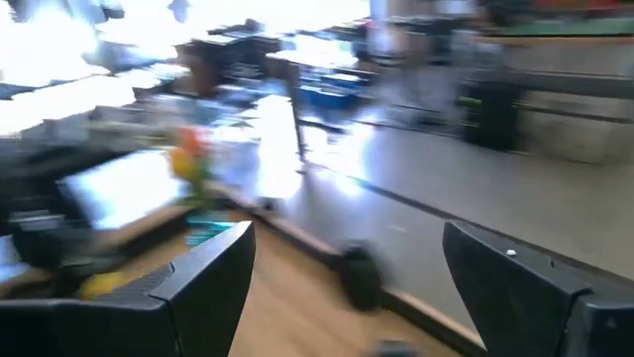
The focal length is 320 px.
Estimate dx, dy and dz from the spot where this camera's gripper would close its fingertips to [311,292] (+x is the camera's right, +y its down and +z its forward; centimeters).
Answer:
(-3.4, 18.2, 46.6)

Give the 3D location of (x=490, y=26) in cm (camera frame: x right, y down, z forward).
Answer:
(148.6, -137.4, 285.4)

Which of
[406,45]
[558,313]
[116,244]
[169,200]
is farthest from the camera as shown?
[406,45]

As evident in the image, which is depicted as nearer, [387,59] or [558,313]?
[558,313]

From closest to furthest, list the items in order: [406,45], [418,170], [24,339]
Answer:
[24,339] < [418,170] < [406,45]

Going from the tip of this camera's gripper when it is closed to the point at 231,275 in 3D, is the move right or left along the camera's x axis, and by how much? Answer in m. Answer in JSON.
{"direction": "left", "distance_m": 0.035}

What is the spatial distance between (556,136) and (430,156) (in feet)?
3.524

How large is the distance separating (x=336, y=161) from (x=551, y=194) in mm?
1683

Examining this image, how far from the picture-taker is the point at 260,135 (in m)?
3.583

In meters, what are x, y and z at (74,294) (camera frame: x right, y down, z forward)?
(-0.490, 0.223, 0.624)

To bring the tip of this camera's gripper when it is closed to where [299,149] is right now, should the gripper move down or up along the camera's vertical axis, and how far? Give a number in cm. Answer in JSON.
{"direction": "up", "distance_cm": 29.7}

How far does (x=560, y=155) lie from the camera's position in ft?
8.767

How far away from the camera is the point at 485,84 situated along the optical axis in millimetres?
2783

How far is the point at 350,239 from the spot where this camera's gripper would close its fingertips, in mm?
1971

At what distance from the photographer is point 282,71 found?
2502 mm

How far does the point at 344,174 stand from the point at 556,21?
82.37 inches

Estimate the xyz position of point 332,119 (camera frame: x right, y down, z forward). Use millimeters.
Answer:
(92, -712, 3798)

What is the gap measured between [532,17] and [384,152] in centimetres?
164.9

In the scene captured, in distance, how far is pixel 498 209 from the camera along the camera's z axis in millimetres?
2139

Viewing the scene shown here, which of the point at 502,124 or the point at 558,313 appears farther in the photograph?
the point at 502,124

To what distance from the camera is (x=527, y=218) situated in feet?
6.666

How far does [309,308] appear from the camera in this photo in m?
0.544

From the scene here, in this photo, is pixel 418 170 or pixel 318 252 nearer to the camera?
pixel 318 252

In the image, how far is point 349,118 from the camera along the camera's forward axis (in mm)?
3799

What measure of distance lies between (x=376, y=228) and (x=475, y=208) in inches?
27.49

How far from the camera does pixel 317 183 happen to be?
105.28 inches

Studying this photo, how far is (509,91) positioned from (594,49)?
25.80 inches
